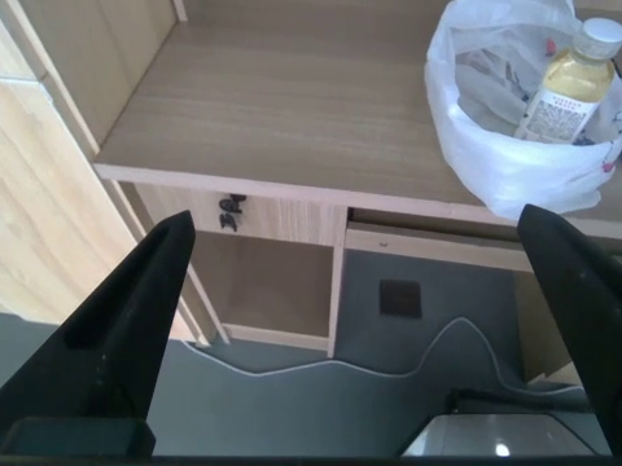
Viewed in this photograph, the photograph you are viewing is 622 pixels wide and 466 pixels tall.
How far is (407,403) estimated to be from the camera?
1.027 meters

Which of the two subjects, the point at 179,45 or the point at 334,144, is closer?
the point at 334,144

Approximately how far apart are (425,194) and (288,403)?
727 mm

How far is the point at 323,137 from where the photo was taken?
1.805ft

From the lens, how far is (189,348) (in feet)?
3.643

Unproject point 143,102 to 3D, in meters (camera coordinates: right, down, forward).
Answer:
(-0.226, -0.175, 0.584)

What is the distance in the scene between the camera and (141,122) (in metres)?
0.562

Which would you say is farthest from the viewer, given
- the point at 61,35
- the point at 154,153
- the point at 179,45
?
the point at 179,45

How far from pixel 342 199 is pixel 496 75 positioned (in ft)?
1.026

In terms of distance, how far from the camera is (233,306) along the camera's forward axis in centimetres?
103.4

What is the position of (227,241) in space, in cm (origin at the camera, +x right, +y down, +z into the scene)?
(-18.6, 2.0, 95.9)

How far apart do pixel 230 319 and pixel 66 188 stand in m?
0.525

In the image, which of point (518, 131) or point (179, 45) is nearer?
point (518, 131)

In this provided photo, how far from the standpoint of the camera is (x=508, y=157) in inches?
15.98

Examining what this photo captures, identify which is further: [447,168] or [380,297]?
[380,297]

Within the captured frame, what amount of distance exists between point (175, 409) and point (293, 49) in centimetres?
84.8

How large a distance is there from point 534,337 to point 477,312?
0.158 meters

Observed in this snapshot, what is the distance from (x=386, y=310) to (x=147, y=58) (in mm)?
837

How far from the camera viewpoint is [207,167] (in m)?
0.518

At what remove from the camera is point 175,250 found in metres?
0.115

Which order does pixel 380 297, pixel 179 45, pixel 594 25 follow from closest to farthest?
pixel 594 25 < pixel 179 45 < pixel 380 297

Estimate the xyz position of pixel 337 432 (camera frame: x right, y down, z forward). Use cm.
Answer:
(6.2, 46.8, 99.3)

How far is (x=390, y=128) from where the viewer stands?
56.2 centimetres
